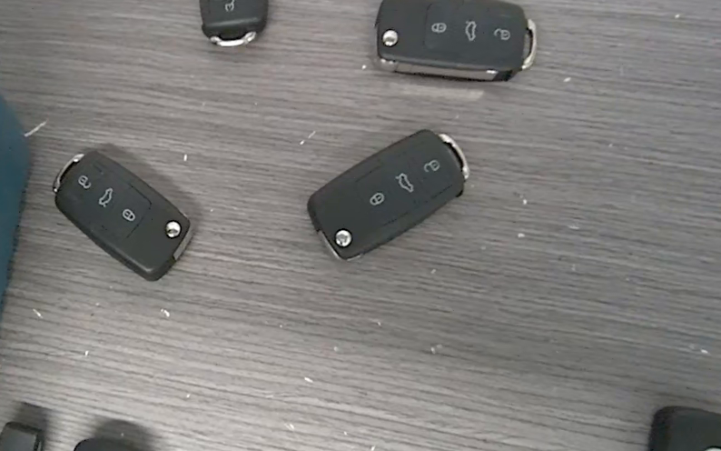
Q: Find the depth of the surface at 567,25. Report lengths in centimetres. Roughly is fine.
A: The surface at 567,25 sits about 31 cm away.
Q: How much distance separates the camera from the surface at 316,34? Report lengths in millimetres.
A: About 306 mm.
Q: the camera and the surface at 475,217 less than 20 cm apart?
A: No.
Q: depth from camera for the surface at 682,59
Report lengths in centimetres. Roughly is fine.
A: Around 31 cm.
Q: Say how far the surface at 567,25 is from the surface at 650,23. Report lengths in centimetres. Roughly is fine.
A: About 3 cm.
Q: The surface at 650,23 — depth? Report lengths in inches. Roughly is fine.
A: The surface at 650,23 sits about 12 in away.
